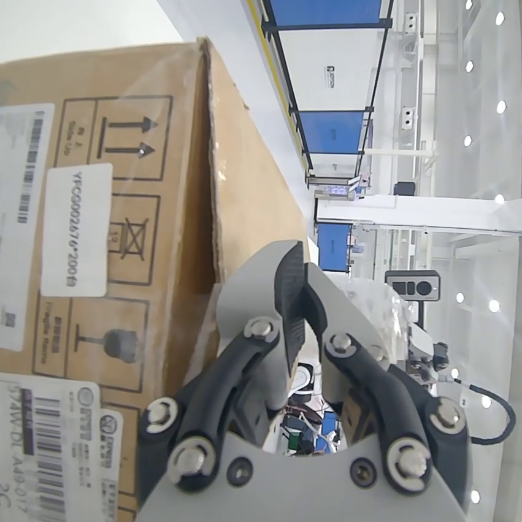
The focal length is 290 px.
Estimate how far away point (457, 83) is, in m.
5.820
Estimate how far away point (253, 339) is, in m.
0.088
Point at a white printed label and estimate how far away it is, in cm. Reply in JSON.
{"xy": [78, 199], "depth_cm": 11.0}
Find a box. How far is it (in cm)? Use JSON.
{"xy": [200, 194], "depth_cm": 11.4}
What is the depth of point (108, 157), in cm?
11.0
